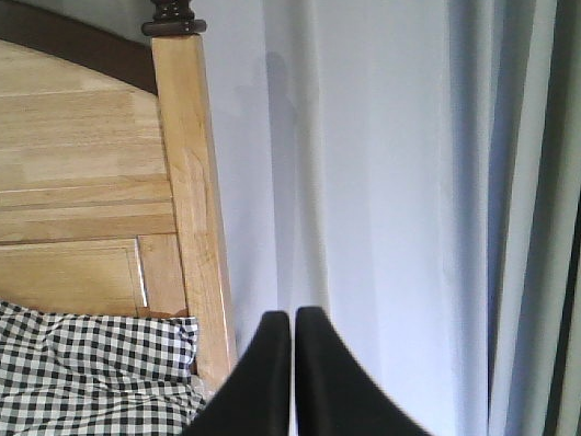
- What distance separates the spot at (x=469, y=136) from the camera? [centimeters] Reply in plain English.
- That's 98.6 centimetres.
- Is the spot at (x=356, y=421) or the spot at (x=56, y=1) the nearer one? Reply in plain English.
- Looks like the spot at (x=356, y=421).
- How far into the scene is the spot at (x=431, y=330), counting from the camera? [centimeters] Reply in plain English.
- 98.5 centimetres, roughly.
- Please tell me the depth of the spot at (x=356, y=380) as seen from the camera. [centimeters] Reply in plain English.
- The camera is 8.8 centimetres from the spot at (x=356, y=380).
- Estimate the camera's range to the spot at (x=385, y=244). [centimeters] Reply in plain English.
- Depth: 96.0 centimetres.
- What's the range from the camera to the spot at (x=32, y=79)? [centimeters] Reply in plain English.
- Maybe 79.8 centimetres.
